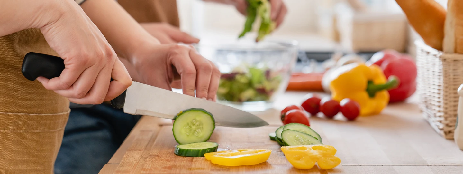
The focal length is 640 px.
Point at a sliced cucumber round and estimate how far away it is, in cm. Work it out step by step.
Pixel: (195, 149)
Endpoints: (173, 151), (218, 146)
Span in pixels = √((218 - 173)² + (151 - 146)²) = 45 px
Physical span ≈ 5.6 cm
Depth = focal length · physical span / span in pixels = 640 · 5.6 / 45 = 79.6 cm
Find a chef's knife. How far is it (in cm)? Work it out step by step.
Pixel: (148, 97)
Endpoints: (23, 63), (266, 125)
Span in pixels = √((266 - 23)² + (125 - 63)²) = 251 px
Physical span ≈ 32.6 cm
Depth = focal length · physical span / span in pixels = 640 · 32.6 / 251 = 83.1 cm
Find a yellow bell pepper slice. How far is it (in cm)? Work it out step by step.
Pixel: (238, 157)
Endpoints: (205, 158), (269, 156)
Span in pixels = √((269 - 205)² + (158 - 156)²) = 64 px
Physical span ≈ 7.7 cm
Depth = focal length · physical span / span in pixels = 640 · 7.7 / 64 = 77.0 cm
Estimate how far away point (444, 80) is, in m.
0.881
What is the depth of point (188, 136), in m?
0.830
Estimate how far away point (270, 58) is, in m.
1.084
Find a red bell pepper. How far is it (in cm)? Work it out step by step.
Pixel: (399, 71)
Endpoints: (385, 50), (410, 95)
Span in pixels = √((410 - 385)² + (95 - 50)²) = 51 px
Physical span ≈ 9.5 cm
Depth = focal length · physical span / span in pixels = 640 · 9.5 / 51 = 119.2 cm
